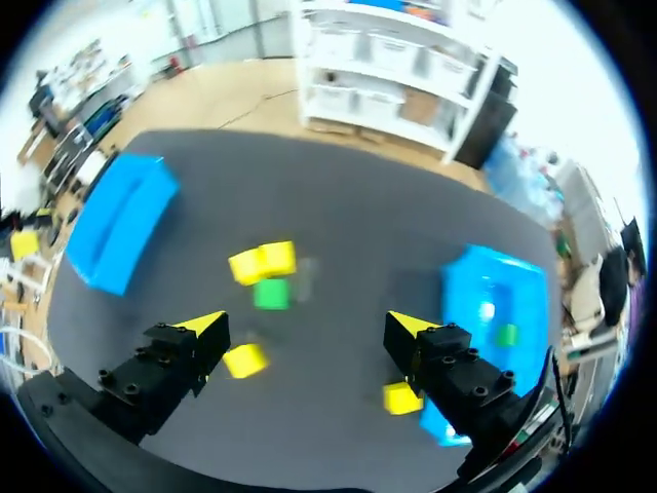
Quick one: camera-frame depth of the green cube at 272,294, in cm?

The green cube at 272,294 sits about 22.0 cm away.

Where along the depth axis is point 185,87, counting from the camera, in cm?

About 207.0 cm from the camera.

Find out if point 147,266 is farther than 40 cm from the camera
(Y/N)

N.

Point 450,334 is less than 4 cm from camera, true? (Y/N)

N.

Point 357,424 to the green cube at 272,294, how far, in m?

It comes to 0.185 m.

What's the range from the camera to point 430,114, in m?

I'd say 1.189 m.

